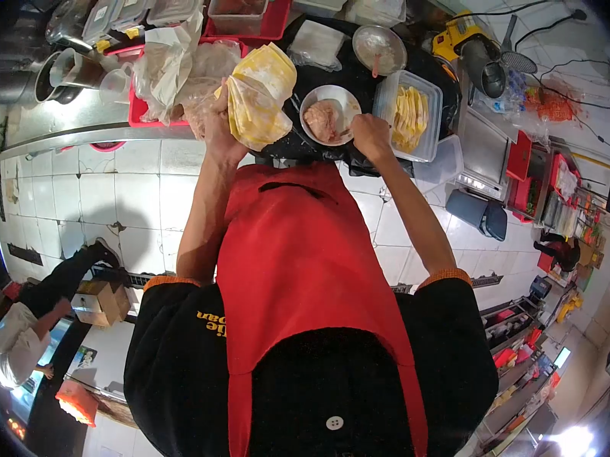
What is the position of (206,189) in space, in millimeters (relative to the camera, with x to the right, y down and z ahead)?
(-160, -64, 354)

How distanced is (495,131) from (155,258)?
2.236 m

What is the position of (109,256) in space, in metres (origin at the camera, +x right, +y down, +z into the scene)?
(-1.571, 0.225, 1.391)

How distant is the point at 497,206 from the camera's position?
1.377 meters

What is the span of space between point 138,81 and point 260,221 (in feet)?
1.605

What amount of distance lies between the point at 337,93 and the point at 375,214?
4.218 ft

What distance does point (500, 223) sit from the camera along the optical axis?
53.96 inches

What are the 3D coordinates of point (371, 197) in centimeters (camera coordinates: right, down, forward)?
(50.4, -23.1, 171.8)

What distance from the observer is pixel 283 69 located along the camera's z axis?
281 mm

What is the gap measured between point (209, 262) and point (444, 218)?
6.929 ft

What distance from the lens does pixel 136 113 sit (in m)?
0.429

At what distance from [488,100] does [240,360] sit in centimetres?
113.6

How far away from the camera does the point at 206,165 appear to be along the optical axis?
33.9 centimetres

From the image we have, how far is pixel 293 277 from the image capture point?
0.256 meters

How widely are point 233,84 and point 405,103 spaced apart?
425 millimetres

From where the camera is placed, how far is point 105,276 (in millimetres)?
1319

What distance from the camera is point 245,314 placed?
22.1 cm

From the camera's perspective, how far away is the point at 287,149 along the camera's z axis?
619 mm
